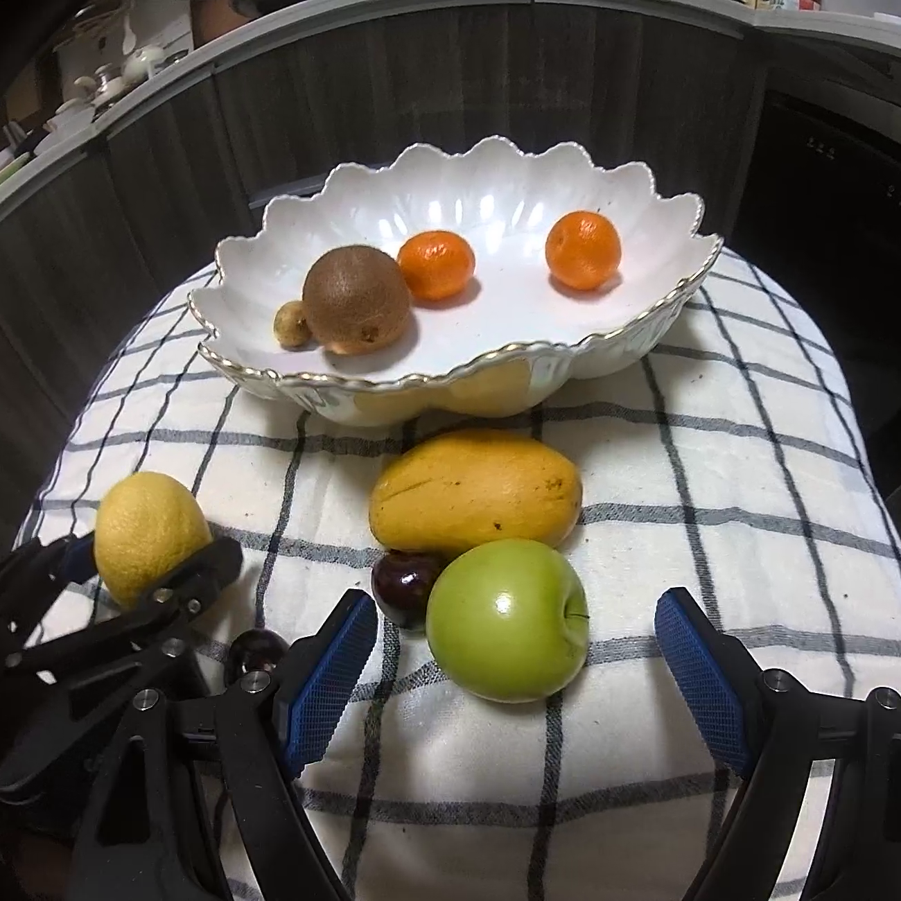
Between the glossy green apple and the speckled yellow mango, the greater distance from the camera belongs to the speckled yellow mango.
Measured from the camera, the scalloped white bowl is 117 millimeters away.
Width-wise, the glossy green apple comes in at 45 millimeters.
